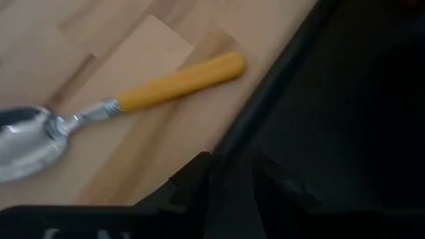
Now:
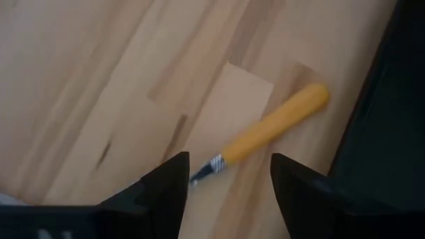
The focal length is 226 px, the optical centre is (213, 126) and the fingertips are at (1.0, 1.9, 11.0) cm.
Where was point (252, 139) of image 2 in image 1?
[157, 90]
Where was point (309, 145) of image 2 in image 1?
[219, 111]
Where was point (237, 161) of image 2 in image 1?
[137, 110]
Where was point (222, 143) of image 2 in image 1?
[127, 90]
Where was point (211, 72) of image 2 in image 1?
[131, 20]
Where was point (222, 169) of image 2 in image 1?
[116, 115]
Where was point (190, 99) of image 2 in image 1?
[103, 41]
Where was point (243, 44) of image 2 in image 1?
[171, 2]
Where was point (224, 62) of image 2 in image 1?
[147, 14]
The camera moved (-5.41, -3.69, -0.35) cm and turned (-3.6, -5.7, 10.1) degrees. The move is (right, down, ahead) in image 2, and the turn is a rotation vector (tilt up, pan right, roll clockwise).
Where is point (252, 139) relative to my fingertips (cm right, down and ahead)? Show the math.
In image 1: (157, 90)
Lens distortion: small
With the camera's turn undone = (157, 90) rotated by (3.6, 5.7, -10.1) degrees = (173, 85)
Disparity in x = 173 − 252 = -79 px
Pixels from centre = 173 − 213 = -40 px
Depth = (focal length × move right − pixels from centre × move ahead) ÷ disparity = (226 × (-5.41) − (-40) × (-0.35)) ÷ (-79) = (-1222.66 − 14) ÷ (-79) = -1236.66 ÷ (-79) = 15.7 cm
Right of the camera = (x − centre x) × depth ÷ focal length = (252 − 213) × 15.7 ÷ 226 = 2.7 cm
Down from the camera = (y − centre y) × depth ÷ focal length = (139 − 126) × 15.7 ÷ 226 = 0.9 cm
Offset = (right, down, depth) − fingertips = (2.7, 0.9, 15.7) − (1.0, 1.9, 11.0) = (1.7, -1.0, 4.7) cm
Between the fingers? no
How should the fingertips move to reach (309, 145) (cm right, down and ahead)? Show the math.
In image 1: (219, 111)
Lens distortion: small
With the camera's turn undone = (219, 111) rotated by (3.6, 5.7, -10.1) degrees = (238, 94)
Disparity in x = 238 − 309 = -71 px
Pixels from centre = 238 − 213 = 25 px
Depth = (focal length × move right − pixels from centre × move ahead) ÷ disparity = (226 × (-5.41) − 25 × (-0.35)) ÷ (-71) = (-1222.66 − (-8.75)) ÷ (-71) = -1213.91 ÷ (-71) = 17.1 cm
Right of the camera = (x − centre x) × depth ÷ focal length = (309 − 213) × 17.1 ÷ 226 = 7.3 cm
Down from the camera = (y − centre y) × depth ÷ focal length = (145 − 126) × 17.1 ÷ 226 = 1.4 cm
Offset = (right, down, depth) − fingertips = (7.3, 1.4, 17.1) − (1.0, 1.9, 11.0) = (6.3, -0.5, 6.1) cm
Between the fingers? no
